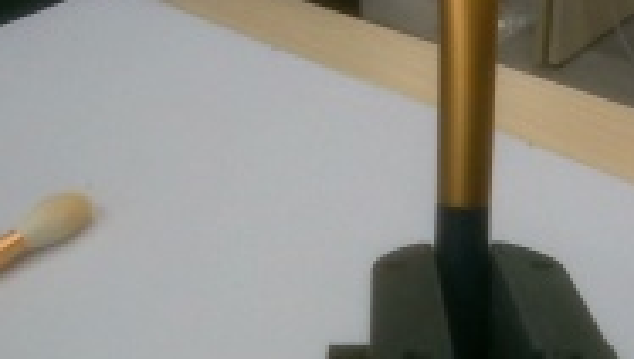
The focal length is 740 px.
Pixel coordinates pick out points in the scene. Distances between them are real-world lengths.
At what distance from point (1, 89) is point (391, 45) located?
257 mm

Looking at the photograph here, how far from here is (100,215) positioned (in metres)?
0.369

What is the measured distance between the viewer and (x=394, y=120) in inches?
16.25

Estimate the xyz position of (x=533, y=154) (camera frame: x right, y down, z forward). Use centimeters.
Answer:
(11.1, -1.3, 37.1)

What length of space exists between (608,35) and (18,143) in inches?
73.25

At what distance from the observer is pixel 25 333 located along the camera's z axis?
0.308 meters

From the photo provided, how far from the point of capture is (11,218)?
1.233 feet

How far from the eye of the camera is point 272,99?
1.460ft

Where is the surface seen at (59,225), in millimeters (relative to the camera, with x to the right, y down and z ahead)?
(-117, 22, 350)

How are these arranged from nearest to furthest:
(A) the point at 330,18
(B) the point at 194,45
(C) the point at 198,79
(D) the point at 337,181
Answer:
(D) the point at 337,181
(C) the point at 198,79
(B) the point at 194,45
(A) the point at 330,18

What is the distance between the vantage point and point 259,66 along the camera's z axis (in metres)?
0.482

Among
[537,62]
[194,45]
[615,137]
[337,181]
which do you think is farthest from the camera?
[537,62]

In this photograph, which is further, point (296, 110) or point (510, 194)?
point (296, 110)

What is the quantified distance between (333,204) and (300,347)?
0.090 metres

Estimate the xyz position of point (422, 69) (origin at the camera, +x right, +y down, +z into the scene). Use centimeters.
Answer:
(7.2, -7.3, 50.1)

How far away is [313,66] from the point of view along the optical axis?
475mm

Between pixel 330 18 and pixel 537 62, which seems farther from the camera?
pixel 537 62

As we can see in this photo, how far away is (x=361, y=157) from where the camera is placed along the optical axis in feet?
1.263

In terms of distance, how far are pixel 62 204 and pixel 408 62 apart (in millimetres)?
256

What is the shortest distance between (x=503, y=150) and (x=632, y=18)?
1911mm

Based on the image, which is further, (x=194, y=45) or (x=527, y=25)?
(x=527, y=25)

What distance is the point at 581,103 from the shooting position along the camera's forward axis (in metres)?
0.450
